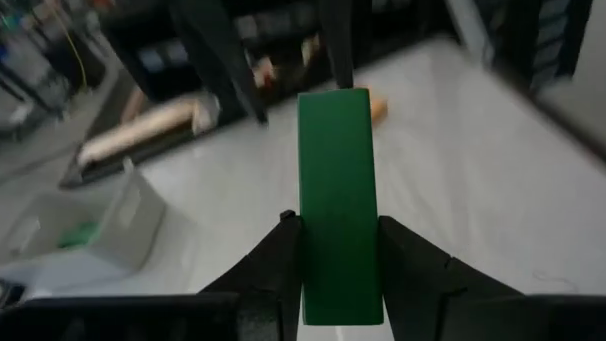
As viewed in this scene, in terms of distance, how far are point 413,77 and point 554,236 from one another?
279 millimetres

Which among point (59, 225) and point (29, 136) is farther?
point (29, 136)

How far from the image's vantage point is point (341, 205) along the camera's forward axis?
0.099 metres

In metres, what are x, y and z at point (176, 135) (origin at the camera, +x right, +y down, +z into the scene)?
(-0.227, -0.063, 0.585)

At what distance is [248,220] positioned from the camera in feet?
1.309

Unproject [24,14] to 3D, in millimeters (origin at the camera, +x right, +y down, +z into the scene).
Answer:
(-3138, -1758, 3704)

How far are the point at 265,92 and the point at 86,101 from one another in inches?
154.61

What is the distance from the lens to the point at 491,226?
282 mm

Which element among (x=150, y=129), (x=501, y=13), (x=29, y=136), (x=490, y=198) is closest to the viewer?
(x=490, y=198)

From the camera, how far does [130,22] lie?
0.584ft

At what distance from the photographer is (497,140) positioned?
1.111 ft

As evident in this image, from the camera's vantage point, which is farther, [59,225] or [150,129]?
[150,129]

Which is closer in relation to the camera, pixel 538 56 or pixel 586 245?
pixel 586 245

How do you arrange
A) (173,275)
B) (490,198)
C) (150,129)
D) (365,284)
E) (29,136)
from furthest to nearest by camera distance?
1. (29,136)
2. (150,129)
3. (173,275)
4. (490,198)
5. (365,284)

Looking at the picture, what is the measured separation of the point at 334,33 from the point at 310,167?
0.296 feet

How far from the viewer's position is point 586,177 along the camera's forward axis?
0.278 m

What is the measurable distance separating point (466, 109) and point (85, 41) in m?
4.700

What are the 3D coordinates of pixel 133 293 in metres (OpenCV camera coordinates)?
(-0.204, 0.148, 0.392)

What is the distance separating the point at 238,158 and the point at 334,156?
40.0 centimetres

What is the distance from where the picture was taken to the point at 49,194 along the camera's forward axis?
493mm

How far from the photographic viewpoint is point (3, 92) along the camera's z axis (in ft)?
13.011

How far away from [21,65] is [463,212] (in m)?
5.053

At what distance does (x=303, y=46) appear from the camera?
0.725ft
